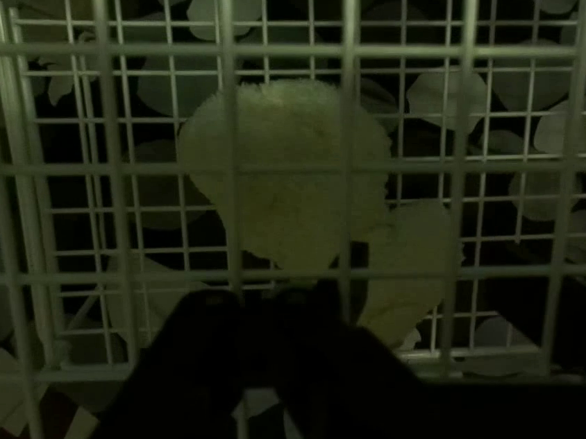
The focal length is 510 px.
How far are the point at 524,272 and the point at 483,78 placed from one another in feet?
1.318

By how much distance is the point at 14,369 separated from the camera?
1.738ft

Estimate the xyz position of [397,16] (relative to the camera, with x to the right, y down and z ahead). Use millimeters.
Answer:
(99, -193, 473)

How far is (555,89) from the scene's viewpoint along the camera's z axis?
504 mm

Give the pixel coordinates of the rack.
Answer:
(348, 50)

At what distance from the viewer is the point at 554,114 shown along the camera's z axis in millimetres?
510

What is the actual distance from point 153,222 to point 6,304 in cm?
15.7

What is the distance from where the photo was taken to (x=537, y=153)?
52.1 centimetres

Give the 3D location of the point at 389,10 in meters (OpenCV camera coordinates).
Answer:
(0.091, -0.197, 0.472)

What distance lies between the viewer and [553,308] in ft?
0.452

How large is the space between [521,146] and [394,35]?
0.179m

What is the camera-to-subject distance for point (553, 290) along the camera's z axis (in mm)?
138

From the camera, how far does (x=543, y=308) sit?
0.481 ft

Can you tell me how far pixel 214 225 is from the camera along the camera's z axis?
51.3 centimetres

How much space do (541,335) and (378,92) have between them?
371mm
